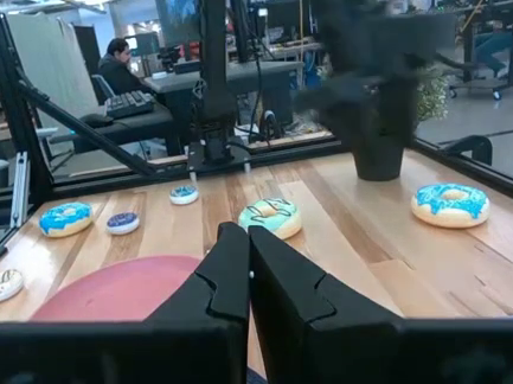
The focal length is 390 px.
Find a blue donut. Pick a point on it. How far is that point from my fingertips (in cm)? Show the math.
Where the fingertips would meet: at (245, 239), depth ≈ 10.9 cm
Blue donut: at (64, 219), depth ≈ 60.6 cm
Ahead = object depth - fingertip depth = 60.6 - 10.9 = 49.7 cm
Right of the fingertips ≈ -23.7 cm
Down from the fingertips ≈ 5.4 cm
Total distance = √(ahead² + right² + down²) = √(49.7² + (-23.7)² + 5.4²) = 55.3 cm
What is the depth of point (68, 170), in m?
0.876
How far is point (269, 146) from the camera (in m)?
0.822
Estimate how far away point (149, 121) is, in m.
1.118
